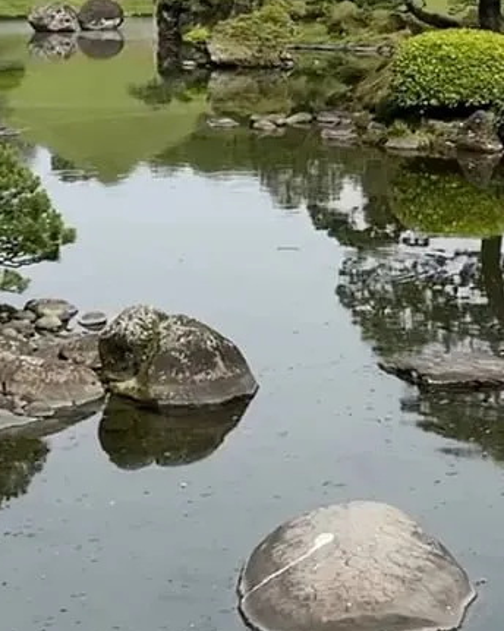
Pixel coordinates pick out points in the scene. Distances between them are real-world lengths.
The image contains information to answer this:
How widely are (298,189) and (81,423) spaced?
1329cm

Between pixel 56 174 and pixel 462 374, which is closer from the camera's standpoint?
pixel 462 374

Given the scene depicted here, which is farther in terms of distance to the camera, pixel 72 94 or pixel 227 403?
pixel 72 94

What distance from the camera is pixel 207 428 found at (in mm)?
14193

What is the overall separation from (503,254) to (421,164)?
8.44m

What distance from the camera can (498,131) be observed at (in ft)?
101

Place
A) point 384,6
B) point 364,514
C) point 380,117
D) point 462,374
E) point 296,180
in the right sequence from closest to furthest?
point 364,514 < point 462,374 < point 296,180 < point 380,117 < point 384,6

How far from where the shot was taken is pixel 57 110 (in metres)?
36.6

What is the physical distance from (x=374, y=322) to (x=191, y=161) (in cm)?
1272

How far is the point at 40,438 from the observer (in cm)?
1398

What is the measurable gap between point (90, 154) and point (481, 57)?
862 cm

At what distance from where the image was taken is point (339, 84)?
40.8 meters

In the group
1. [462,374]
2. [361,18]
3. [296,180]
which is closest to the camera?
[462,374]

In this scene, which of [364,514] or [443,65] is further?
[443,65]

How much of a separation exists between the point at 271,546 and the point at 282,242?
11.8 metres

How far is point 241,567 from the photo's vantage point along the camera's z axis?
11.1 metres

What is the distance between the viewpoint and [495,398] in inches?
582

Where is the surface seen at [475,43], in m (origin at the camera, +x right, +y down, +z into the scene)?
(4.85, -5.92, 31.35)

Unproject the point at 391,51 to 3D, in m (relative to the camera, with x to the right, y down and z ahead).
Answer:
(3.86, -7.30, 40.08)

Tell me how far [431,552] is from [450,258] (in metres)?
10.9

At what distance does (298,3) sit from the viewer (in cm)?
5192

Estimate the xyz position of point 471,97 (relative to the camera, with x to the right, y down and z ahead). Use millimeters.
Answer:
(4759, -4752, 31438)

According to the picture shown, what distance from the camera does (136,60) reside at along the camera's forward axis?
49.6 metres
